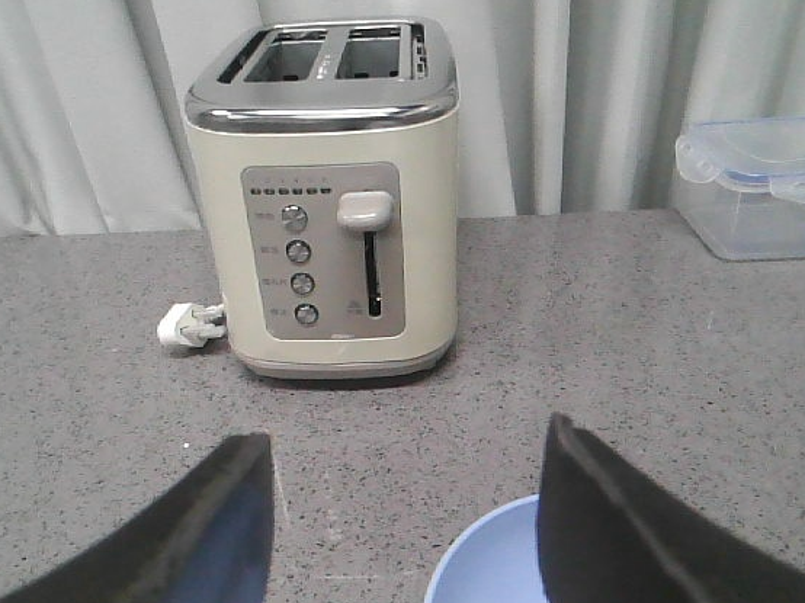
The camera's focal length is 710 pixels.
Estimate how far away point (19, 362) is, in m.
0.499
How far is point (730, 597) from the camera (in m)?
0.069
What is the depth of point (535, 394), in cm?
44.7
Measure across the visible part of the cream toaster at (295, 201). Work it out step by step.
Actual size ≈ 14.0 cm
Edge pixels: (203, 207), (455, 193)
Apparent size = sqrt((455 - 203)^2 + (207 - 193)^2) = 252 px
